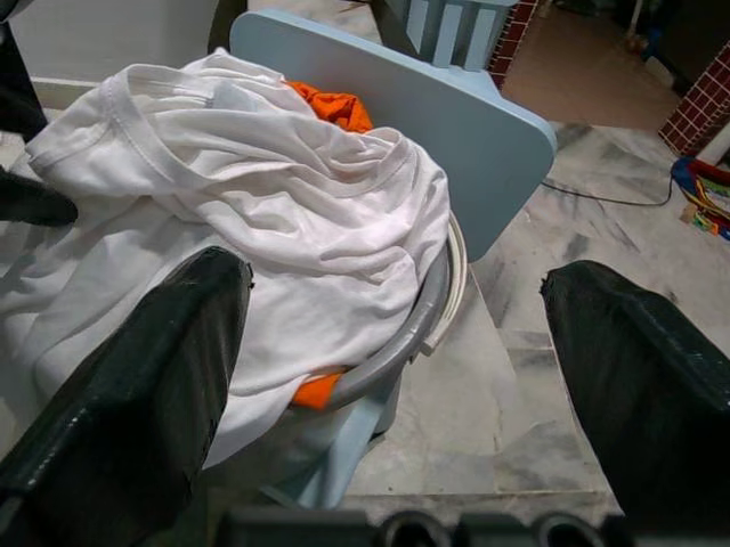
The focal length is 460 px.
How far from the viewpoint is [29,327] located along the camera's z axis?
26.2cm

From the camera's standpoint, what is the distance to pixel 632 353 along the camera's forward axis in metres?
0.071

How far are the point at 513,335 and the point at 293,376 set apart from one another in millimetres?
879

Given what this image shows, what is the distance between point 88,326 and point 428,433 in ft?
2.401

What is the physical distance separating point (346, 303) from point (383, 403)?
1.126 ft

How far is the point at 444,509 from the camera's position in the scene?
2.626 feet

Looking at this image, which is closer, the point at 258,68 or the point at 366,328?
the point at 366,328

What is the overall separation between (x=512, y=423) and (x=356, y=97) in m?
0.731

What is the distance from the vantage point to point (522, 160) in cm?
44.8

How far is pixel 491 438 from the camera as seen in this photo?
895 mm

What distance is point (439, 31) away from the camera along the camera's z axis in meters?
1.180

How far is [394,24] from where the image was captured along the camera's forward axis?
0.995 meters

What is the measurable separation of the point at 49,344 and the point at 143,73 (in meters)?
0.185

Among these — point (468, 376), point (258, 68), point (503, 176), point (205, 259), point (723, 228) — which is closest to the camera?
point (205, 259)

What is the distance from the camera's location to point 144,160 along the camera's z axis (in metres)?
0.284

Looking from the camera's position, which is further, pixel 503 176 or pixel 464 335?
pixel 464 335

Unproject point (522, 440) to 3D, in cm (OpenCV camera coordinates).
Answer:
(31.2, 33.7, 90.3)

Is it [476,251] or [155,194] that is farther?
[476,251]

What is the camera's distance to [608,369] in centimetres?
7.7

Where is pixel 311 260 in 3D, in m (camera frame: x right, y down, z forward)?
(-0.034, -0.005, 0.301)

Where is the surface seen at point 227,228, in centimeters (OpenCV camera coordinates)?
(-8.7, -2.6, 29.6)

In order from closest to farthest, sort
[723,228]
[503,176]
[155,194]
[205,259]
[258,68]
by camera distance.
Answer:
[205,259], [155,194], [258,68], [503,176], [723,228]

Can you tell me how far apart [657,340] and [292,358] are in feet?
0.754
